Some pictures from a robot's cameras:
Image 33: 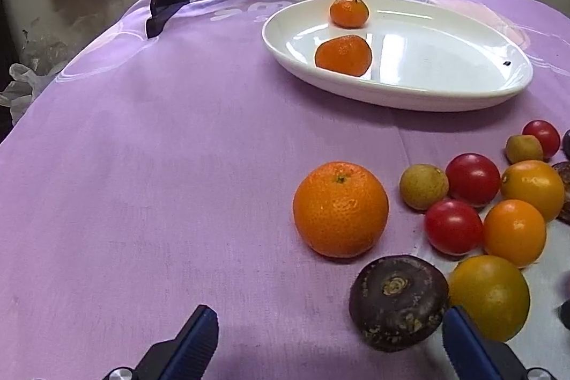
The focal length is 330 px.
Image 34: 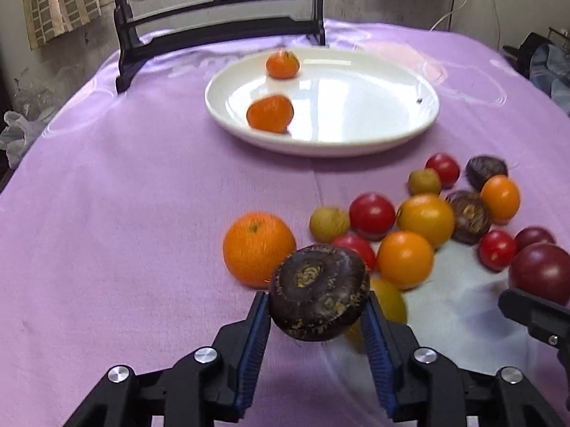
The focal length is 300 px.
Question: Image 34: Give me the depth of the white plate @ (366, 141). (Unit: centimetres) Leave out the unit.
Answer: 21.7

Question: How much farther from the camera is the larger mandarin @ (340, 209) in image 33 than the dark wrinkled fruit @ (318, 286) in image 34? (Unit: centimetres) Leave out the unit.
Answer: 3.5

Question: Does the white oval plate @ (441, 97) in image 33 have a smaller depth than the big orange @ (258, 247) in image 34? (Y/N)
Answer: N

